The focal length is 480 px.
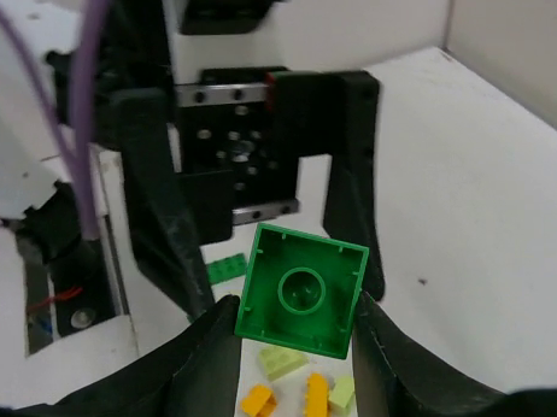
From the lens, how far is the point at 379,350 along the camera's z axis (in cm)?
9.3

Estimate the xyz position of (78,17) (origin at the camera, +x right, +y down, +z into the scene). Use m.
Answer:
(-0.148, -0.142, 0.374)

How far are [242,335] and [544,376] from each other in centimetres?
45.9

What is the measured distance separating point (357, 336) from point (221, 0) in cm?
16.2

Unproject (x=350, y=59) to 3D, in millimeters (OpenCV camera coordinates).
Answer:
(142, -293, 953)

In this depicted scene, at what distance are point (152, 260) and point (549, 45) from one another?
0.756 m

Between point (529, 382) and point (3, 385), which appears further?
point (3, 385)

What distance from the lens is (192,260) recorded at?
226mm

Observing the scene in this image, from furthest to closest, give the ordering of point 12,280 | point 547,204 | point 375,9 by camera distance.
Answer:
point 375,9 > point 12,280 > point 547,204

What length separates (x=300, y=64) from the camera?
0.922m

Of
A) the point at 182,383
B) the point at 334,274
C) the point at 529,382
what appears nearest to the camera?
the point at 182,383

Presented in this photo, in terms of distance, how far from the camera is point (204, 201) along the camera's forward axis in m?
0.274

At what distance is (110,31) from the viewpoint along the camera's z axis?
291mm

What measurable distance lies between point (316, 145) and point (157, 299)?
1.341 feet

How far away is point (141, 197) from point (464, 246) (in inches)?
18.84

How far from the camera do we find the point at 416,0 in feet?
3.025

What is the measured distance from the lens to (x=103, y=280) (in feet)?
2.144

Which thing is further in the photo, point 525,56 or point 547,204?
point 525,56

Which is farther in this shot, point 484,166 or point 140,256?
point 484,166

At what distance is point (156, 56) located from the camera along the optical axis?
0.950 feet

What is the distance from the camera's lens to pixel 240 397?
0.504 m

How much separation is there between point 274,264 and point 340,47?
86.5 cm

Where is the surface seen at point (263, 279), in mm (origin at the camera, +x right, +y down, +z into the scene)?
(-4, 20, 137)
